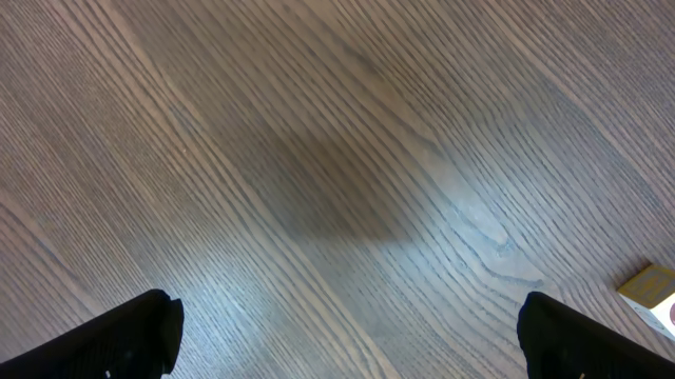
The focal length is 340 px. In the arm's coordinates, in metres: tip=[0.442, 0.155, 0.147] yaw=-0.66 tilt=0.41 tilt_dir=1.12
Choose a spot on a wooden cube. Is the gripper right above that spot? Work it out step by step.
Wooden cube: at (648, 291)
Where the gripper would land: (356, 225)
Offset right in the picture ≈ 0.183 m
Offset up in the picture ≈ -0.033 m
Picture right, in the arm's axes = (cos(yaw), sin(yaw)) = (cos(-0.66), sin(-0.66)) = (0.790, -0.613)
Picture up, in the arm's axes = (-sin(yaw), cos(yaw)) = (0.613, 0.790)
Move = offset right × picture right + offset up × picture up = 0.183 × (0.790, -0.613) + (-0.033) × (0.613, 0.790) = (0.124, -0.138) m
Goal = tip + move = (0.442, 0.155) + (0.124, -0.138) = (0.566, 0.017) m
Length of the move = √(0.124² + (-0.138)²) = 0.186 m
Lined up (within 0.02 m)? 0.186 ≥ 0.02, so no
